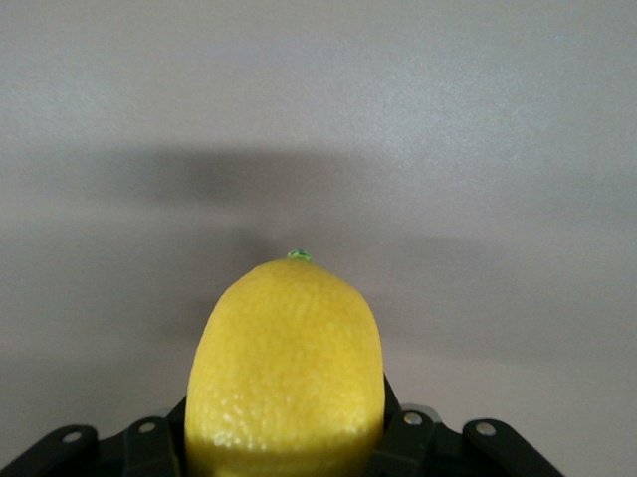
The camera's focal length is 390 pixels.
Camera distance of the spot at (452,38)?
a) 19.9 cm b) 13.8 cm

a)

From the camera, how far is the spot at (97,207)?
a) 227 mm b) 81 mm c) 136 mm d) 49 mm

a)

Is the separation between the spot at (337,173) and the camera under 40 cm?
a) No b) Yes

b)

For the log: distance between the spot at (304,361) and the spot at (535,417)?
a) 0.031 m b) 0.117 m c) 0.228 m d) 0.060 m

c)

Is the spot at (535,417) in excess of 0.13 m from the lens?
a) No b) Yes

b)

